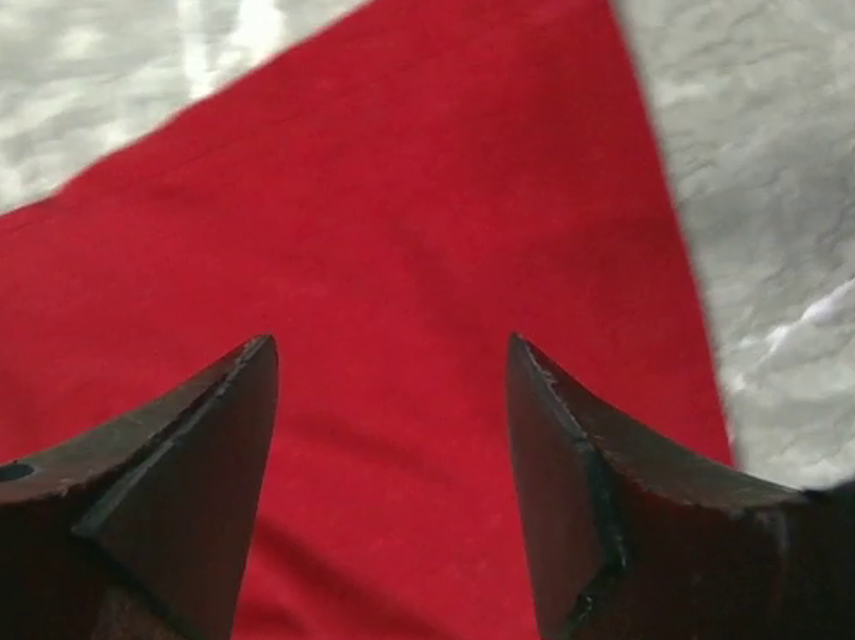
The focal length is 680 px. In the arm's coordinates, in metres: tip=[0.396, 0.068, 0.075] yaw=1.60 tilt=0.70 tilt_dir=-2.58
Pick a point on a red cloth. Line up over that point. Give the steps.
Red cloth: at (435, 182)
Going straight down, the gripper lands at: (476, 278)
Gap right in the image ≈ -0.014 m
Gap up in the image ≈ 0.028 m
Image right, in the arm's axes = (cos(yaw), sin(yaw)) = (cos(1.60), sin(1.60)) = (-0.029, 1.000)
Image up, in the arm's axes = (-sin(yaw), cos(yaw)) = (-1.000, -0.029)
Move = gap right · image right + gap up · image up = -0.014 · (-0.029, 1.000) + 0.028 · (-1.000, -0.029) = (-0.028, -0.015) m
New position = tip + move = (0.396, 0.068) + (-0.028, -0.015) = (0.368, 0.053) m
Length of the move = √((-0.028)² + (-0.015)²) = 0.032 m
Already lined up (within 0.02 m)? 0.032 ≥ 0.02, so no
